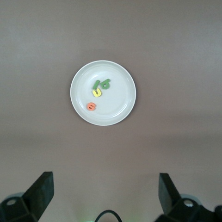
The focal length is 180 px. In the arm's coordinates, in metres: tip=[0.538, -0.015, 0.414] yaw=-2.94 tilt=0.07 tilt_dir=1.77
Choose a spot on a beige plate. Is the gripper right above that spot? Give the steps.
Beige plate: at (118, 104)
Spot straight below the gripper: (114, 106)
Error right in the image ~ 0.011 m
Error up in the image ~ 0.006 m
Image right, in the arm's axes = (cos(yaw), sin(yaw)) = (cos(-2.94), sin(-2.94)) = (-0.980, -0.200)
Image up, in the arm's axes = (-sin(yaw), cos(yaw)) = (0.200, -0.980)
Move = error right * image right + error up * image up = 0.011 * (-0.980, -0.200) + 0.006 * (0.200, -0.980) = (-0.010, -0.008) m
Target = tip + move = (0.538, -0.015) + (-0.010, -0.008) = (0.528, -0.023) m
Length of the move = sqrt((-0.010)**2 + (-0.008)**2) = 0.013 m
Lined up (within 0.02 m)? 0.013 < 0.02, so yes
